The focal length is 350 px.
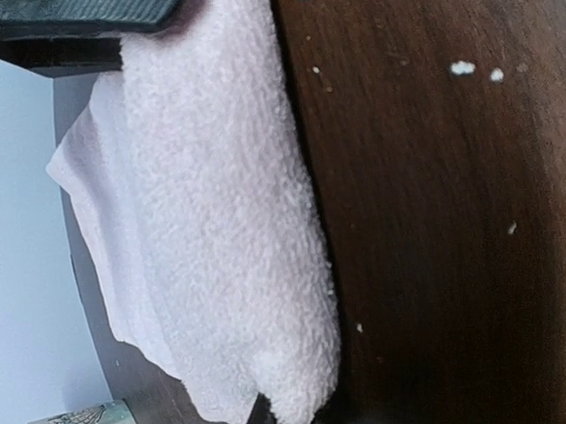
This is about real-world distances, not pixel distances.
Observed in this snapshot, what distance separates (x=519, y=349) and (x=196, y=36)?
0.318 ft

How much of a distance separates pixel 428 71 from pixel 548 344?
0.060 m

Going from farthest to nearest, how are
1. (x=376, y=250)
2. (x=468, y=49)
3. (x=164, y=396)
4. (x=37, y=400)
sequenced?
1. (x=37, y=400)
2. (x=164, y=396)
3. (x=376, y=250)
4. (x=468, y=49)

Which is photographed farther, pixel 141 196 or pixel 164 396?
pixel 164 396

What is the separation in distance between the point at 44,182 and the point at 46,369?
300mm

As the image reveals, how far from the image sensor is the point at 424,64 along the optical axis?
2.51 inches

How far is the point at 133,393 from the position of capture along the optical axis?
315 millimetres

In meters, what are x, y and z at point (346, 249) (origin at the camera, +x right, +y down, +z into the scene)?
(0.016, 0.009, 0.086)

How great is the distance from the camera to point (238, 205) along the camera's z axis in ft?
0.244

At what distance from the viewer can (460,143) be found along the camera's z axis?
0.200 ft

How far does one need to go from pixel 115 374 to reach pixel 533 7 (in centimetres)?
48.2

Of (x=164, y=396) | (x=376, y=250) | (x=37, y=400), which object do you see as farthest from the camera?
(x=37, y=400)

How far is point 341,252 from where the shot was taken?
8.7 cm

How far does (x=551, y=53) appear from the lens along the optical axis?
0.044 meters

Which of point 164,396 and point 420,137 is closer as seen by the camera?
point 420,137

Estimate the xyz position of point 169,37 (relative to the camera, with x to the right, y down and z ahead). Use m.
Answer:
(-0.027, -0.042, 0.074)

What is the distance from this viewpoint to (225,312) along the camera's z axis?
0.079 m

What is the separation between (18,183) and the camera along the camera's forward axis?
456mm

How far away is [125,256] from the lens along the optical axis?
16.4 cm

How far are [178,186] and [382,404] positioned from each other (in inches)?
3.03

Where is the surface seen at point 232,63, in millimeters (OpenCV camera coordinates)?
(-11, -33, 72)

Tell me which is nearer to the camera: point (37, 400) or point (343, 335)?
point (343, 335)

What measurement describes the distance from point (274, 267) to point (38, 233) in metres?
0.551
